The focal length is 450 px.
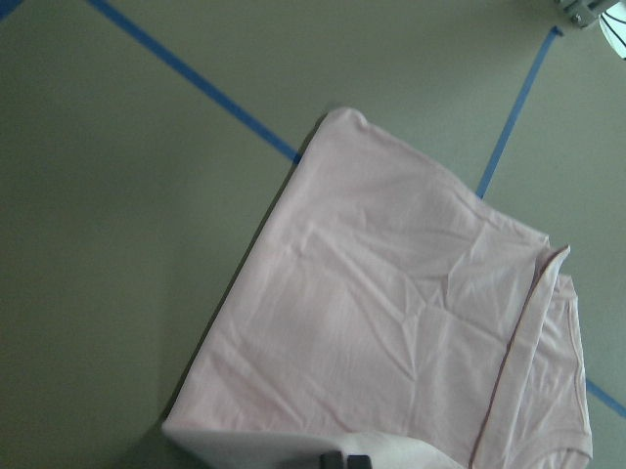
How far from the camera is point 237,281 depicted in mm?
328

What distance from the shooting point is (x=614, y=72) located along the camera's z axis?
569 mm

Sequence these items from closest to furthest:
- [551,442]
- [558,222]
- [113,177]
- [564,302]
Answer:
[113,177] → [551,442] → [564,302] → [558,222]

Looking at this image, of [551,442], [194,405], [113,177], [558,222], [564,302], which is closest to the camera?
[194,405]

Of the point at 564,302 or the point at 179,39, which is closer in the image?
the point at 179,39

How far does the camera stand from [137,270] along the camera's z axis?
0.312m

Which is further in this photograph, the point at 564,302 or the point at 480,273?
the point at 564,302

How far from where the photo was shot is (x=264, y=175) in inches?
14.33

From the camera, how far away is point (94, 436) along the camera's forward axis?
27.7 centimetres

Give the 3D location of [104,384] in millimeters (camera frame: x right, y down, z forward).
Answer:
(-132, 93, 287)

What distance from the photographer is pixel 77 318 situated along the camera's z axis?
0.290m

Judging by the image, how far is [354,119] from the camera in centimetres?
39.9

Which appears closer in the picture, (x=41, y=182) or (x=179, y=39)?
(x=41, y=182)

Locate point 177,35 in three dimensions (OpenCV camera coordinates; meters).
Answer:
(-0.109, -0.162, 0.365)

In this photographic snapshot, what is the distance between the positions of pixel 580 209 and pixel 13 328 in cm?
52.2

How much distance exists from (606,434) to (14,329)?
49.2 cm

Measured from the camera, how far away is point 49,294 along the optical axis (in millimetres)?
287

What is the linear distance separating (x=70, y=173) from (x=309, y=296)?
188 millimetres

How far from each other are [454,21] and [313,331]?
0.370 meters

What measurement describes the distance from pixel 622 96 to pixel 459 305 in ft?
1.268

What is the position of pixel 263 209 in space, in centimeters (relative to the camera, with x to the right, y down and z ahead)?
(-3.9, -2.2, 35.6)

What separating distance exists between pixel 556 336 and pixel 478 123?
0.222 meters

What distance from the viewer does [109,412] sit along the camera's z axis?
283 millimetres
